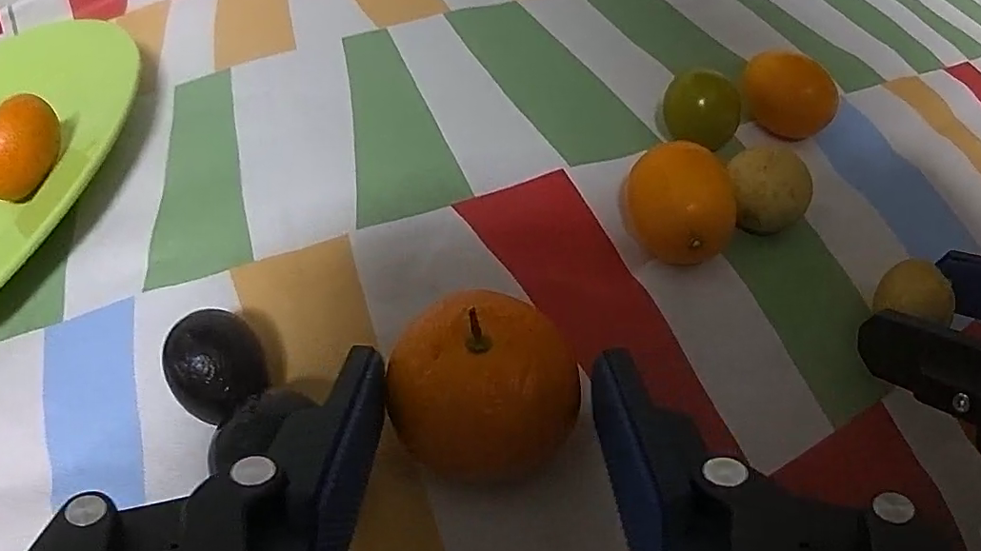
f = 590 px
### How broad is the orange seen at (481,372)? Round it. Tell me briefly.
Just about 4 centimeters.

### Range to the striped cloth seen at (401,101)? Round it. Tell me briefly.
Roughly 21 centimeters.

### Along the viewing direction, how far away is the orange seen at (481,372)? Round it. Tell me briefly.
Around 10 centimeters.

